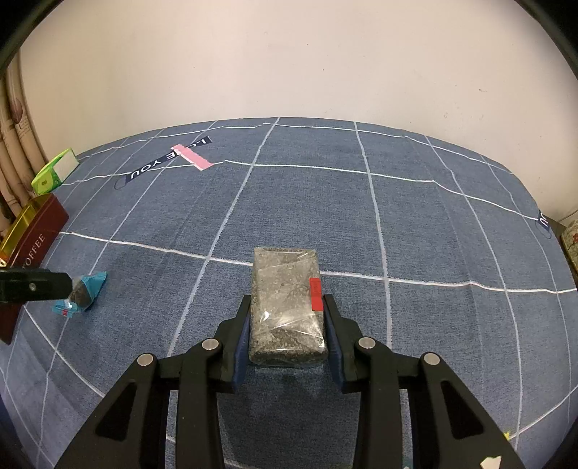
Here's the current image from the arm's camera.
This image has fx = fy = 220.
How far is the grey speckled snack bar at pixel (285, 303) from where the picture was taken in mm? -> 102 mm.
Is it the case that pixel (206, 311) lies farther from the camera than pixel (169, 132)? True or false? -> False.
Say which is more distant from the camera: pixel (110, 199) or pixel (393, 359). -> Pixel (110, 199).
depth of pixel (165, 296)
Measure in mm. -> 134 mm.
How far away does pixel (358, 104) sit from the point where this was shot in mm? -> 291 mm.
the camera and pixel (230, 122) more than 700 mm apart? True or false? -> False.
